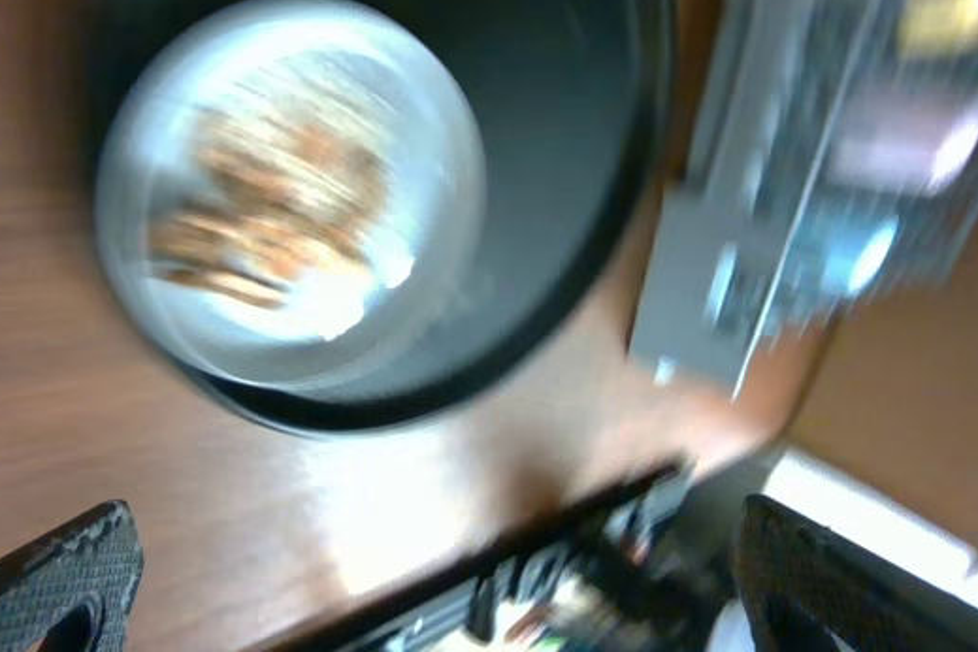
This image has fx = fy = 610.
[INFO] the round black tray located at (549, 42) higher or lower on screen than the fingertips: higher
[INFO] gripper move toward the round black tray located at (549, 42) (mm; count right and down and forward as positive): [62, -59, 317]
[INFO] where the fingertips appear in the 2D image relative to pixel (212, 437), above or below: below
